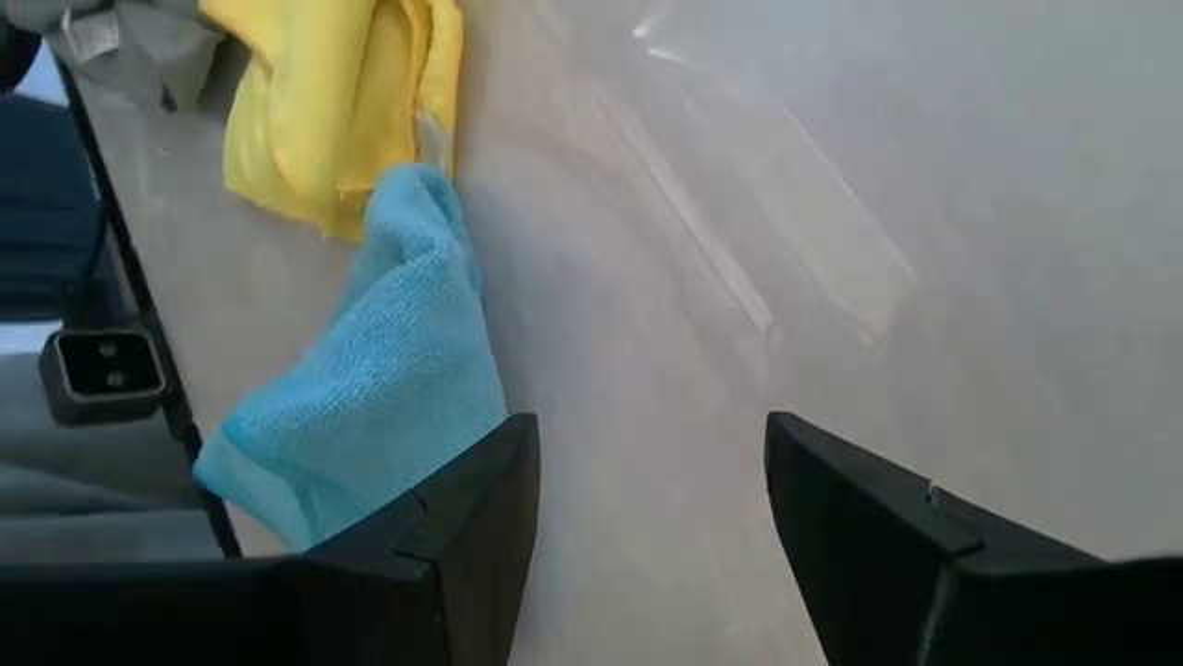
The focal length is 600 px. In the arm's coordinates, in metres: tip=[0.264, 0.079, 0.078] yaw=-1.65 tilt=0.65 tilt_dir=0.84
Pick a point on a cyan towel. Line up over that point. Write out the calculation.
Cyan towel: at (372, 396)
Spot straight below the gripper: (783, 400)
Offset right in the image ≈ -0.108 m
Offset up in the image ≈ 0.000 m
Image right, in the arm's axes = (cos(yaw), sin(yaw)) = (cos(-1.65), sin(-1.65)) = (-0.079, -0.997)
Image up, in the arm's axes = (-sin(yaw), cos(yaw)) = (0.997, -0.079)
Move = offset right * image right + offset up * image up = -0.108 * (-0.079, -0.997) + 0.000 * (0.997, -0.079) = (0.009, 0.108) m
Goal = tip + move = (0.264, 0.079) + (0.009, 0.108) = (0.273, 0.187) m
Length of the move = sqrt(0.009^2 + 0.108^2) = 0.108 m
Lined up to begin with (within 0.02 m)? 0.108 >= 0.02, so no
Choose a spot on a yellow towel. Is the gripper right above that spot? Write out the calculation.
Yellow towel: at (342, 93)
Spot straight below the gripper: (783, 400)
Offset right in the image ≈ -0.163 m
Offset up in the image ≈ 0.116 m
Image right, in the arm's axes = (cos(yaw), sin(yaw)) = (cos(-1.65), sin(-1.65)) = (-0.079, -0.997)
Image up, in the arm's axes = (-sin(yaw), cos(yaw)) = (0.997, -0.079)
Move = offset right * image right + offset up * image up = -0.163 * (-0.079, -0.997) + 0.116 * (0.997, -0.079) = (0.129, 0.153) m
Goal = tip + move = (0.264, 0.079) + (0.129, 0.153) = (0.393, 0.232) m
Length of the move = sqrt(0.129^2 + 0.153^2) = 0.200 m
Lined up (within 0.02 m)? 0.200 >= 0.02, so no
